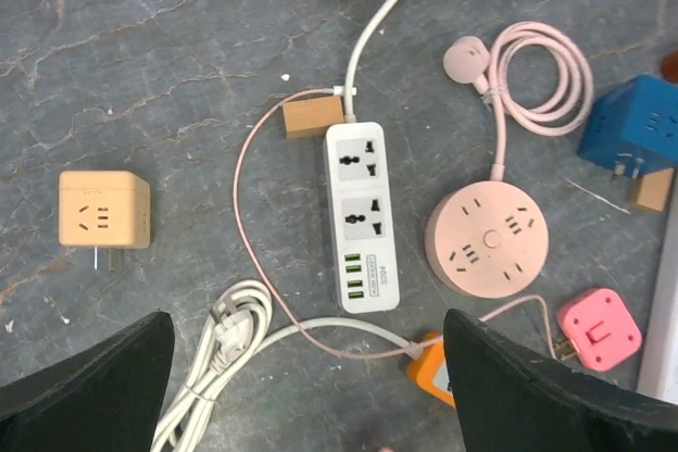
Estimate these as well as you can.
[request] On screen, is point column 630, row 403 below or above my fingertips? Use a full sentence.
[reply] In the frame, point column 630, row 403 is below the fingertips.
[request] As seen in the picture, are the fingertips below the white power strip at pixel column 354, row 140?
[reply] Yes.
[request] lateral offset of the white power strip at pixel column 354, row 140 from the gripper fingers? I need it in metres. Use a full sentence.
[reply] With respect to the gripper tips, the lateral displacement of the white power strip at pixel column 354, row 140 is 0.039 meters right.
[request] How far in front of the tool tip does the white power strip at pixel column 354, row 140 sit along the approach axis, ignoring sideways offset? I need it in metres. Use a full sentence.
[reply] For the fingertips to be even with the white power strip at pixel column 354, row 140, the arm must advance 0.247 meters.
